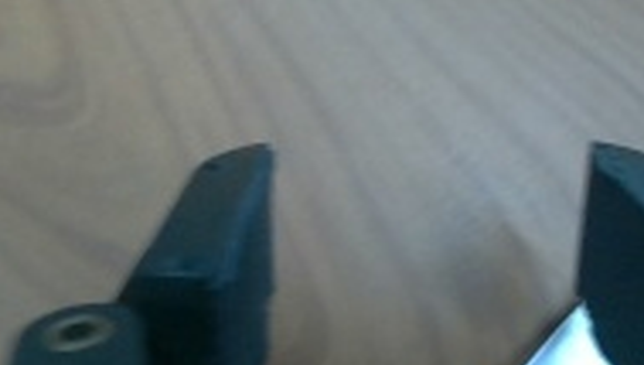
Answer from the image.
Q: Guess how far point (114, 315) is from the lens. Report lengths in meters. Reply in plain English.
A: Depth: 0.071 metres.
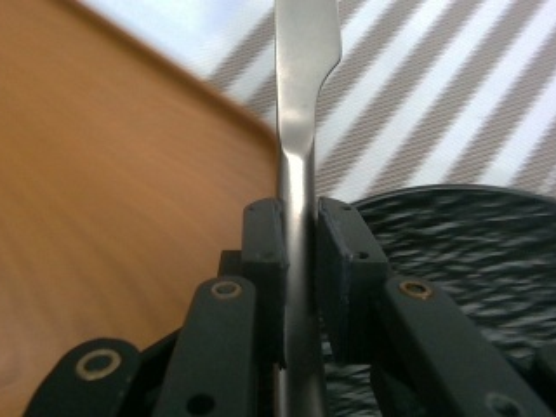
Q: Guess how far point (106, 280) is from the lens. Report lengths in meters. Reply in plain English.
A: Depth: 0.154 metres.
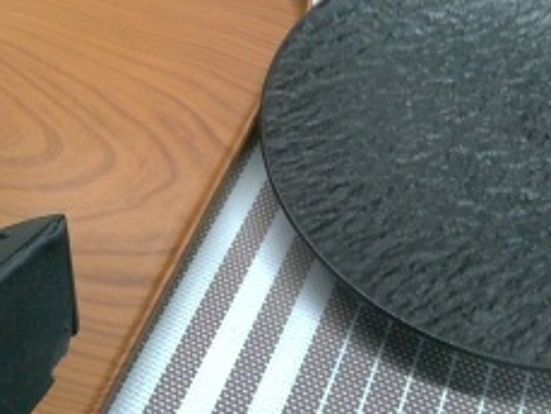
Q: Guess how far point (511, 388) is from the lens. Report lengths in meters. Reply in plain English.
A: Depth: 0.185 metres.
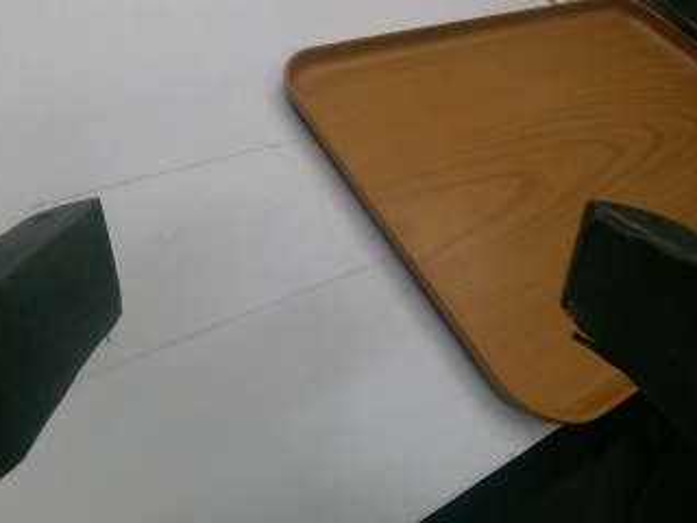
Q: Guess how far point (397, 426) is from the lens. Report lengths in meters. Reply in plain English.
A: Depth: 0.201 metres.
